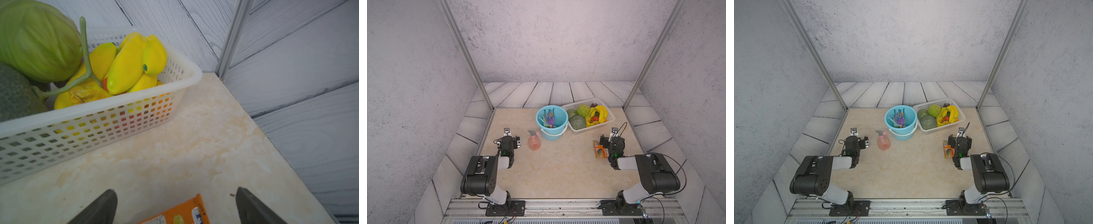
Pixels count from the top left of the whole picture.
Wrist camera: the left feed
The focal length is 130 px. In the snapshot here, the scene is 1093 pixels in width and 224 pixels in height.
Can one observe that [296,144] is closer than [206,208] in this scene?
No

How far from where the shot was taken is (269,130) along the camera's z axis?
28.8cm

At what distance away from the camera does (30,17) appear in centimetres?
13.5

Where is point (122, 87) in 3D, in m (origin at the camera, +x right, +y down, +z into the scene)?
(-0.065, -0.034, 0.150)

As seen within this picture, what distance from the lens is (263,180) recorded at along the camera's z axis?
196 mm

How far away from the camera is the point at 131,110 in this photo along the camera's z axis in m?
0.162

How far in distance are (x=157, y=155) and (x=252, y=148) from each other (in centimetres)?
17.4

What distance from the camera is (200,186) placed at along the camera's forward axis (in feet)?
0.583

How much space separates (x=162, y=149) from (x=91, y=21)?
34.0 cm

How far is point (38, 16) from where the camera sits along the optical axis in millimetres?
137

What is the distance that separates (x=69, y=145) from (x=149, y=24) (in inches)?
12.95

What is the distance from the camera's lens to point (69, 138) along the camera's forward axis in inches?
5.55

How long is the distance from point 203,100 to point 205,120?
0.066m

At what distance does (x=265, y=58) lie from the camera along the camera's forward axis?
319 mm

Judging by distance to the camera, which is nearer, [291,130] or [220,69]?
[291,130]

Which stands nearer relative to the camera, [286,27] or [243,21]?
[286,27]

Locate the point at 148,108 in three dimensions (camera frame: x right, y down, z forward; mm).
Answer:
(-40, -13, 176)
